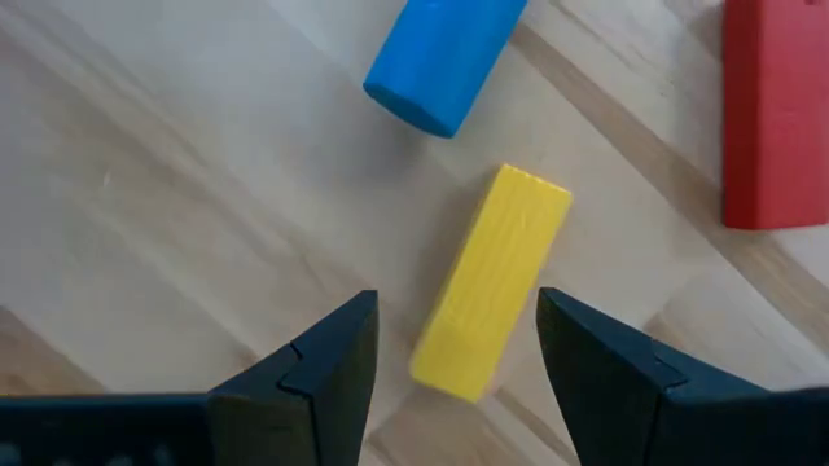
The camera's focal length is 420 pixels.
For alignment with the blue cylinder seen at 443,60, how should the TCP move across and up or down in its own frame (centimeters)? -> To line the gripper up with the blue cylinder seen at 443,60 in its own frame, it should move 0.4 centimeters to the left and 6.0 centimeters up.
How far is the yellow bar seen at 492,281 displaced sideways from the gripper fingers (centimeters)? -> The left-right offset of the yellow bar seen at 492,281 with respect to the end effector is 1.1 centimeters to the right.
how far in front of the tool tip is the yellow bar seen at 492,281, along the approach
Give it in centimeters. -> The forward distance from the fingertips along the gripper's axis to the yellow bar seen at 492,281 is 1.8 centimeters.
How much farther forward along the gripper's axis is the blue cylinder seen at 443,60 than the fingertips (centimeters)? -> The gripper's remaining advance to be level with the blue cylinder seen at 443,60 is 2.8 centimeters.
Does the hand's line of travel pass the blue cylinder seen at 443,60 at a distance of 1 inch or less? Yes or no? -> no
